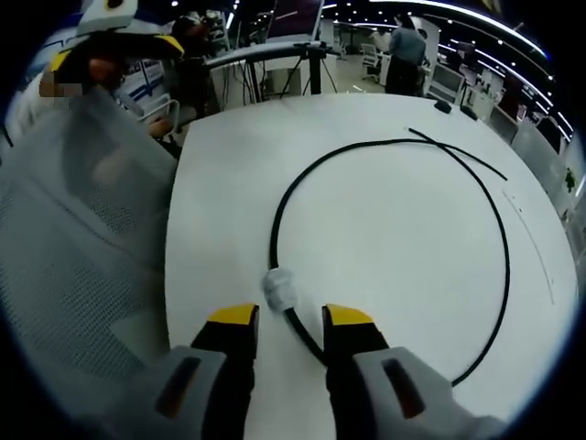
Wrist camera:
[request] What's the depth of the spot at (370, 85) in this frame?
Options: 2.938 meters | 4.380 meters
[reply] 2.938 meters
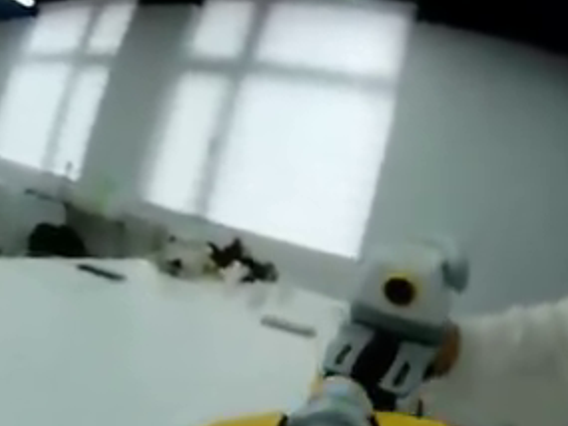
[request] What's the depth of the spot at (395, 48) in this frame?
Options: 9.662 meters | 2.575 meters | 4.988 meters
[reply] 2.575 meters
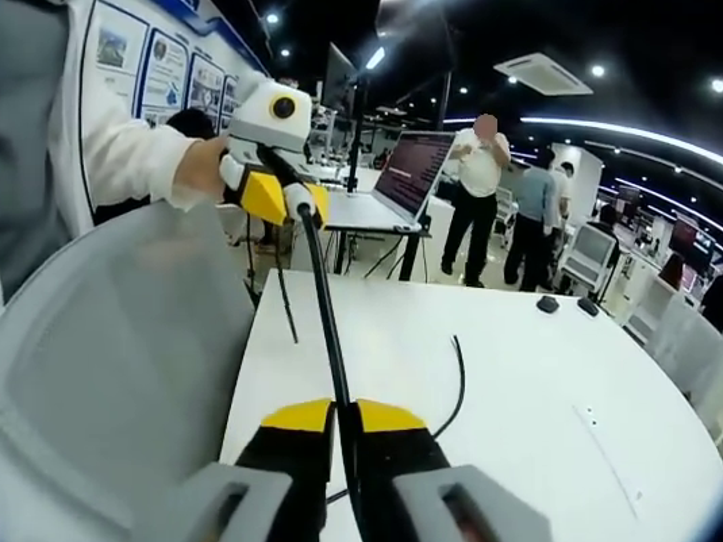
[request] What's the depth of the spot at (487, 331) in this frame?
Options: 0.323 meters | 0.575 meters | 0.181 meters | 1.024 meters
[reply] 0.575 meters
